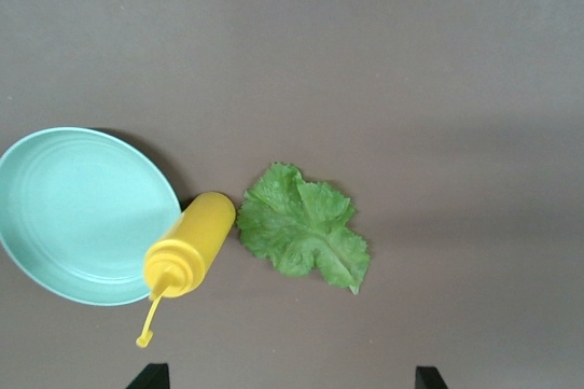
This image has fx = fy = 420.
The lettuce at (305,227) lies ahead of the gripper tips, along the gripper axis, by 29.2 centimetres.
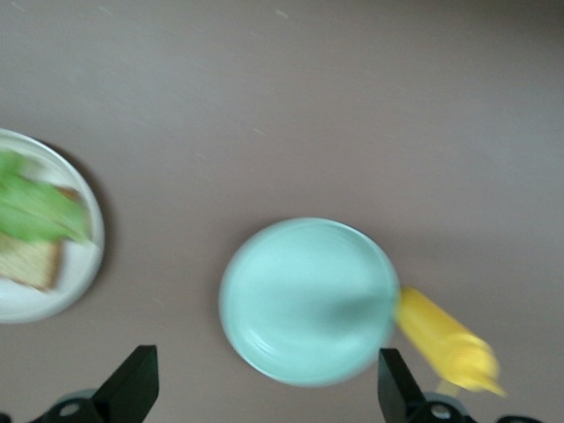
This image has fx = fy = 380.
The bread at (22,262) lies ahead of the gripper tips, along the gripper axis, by 23.6 centimetres.
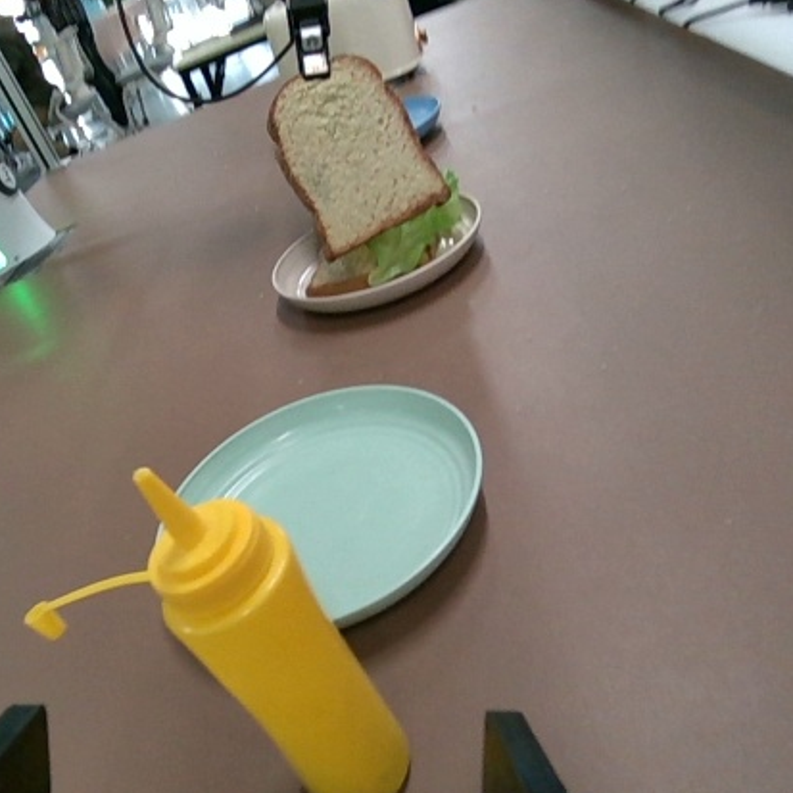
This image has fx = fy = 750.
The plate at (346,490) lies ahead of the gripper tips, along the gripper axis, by 28.8 centimetres.
